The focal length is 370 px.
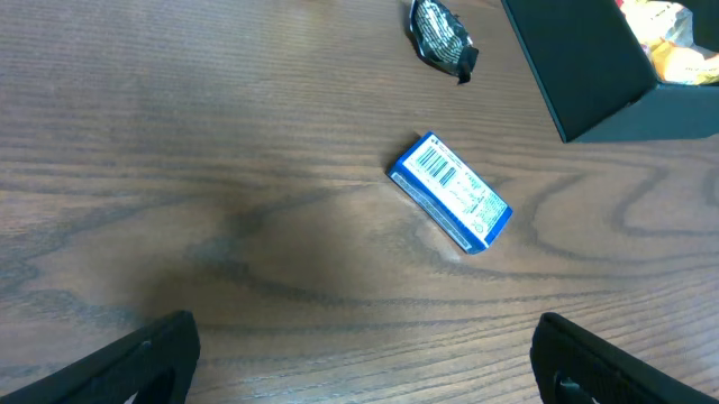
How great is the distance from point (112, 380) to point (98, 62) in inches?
8.31

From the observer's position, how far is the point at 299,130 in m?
0.233

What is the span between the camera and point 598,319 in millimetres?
253

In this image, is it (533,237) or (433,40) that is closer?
(533,237)

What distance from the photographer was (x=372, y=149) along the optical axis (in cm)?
24.5

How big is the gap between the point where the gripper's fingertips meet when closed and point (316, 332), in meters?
0.105

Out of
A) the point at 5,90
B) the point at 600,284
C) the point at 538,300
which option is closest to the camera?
the point at 5,90

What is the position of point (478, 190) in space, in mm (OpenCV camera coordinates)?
(73, -8, 231)

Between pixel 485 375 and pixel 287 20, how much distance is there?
0.271m

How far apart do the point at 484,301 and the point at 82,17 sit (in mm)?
300

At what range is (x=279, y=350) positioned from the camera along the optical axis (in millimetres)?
183

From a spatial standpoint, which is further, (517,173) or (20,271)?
(517,173)

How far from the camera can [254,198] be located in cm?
20.8

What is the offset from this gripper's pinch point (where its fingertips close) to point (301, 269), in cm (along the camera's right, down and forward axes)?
(-3.3, 0.3, 10.6)

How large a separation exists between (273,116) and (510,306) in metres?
0.195

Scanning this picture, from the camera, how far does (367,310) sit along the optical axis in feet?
0.671

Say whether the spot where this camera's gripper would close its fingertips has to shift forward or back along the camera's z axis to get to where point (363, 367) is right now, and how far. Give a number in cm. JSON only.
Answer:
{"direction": "forward", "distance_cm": 9.7}

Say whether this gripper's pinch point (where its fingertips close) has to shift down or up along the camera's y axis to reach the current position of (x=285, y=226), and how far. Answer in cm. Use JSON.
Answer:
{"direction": "up", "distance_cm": 2.0}

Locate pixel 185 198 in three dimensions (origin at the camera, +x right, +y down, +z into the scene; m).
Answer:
(-0.095, -0.002, 0.196)

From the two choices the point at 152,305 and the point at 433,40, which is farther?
the point at 433,40

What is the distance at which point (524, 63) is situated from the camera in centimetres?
33.3

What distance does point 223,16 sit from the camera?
0.248 meters

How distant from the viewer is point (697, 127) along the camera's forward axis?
13.61 inches

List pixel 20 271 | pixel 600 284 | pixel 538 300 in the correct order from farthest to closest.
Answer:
pixel 600 284 → pixel 538 300 → pixel 20 271

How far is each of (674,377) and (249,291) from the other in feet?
0.974

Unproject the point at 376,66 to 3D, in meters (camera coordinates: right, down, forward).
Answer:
(0.011, -0.102, 0.274)

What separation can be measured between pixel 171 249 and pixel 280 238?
0.055 metres
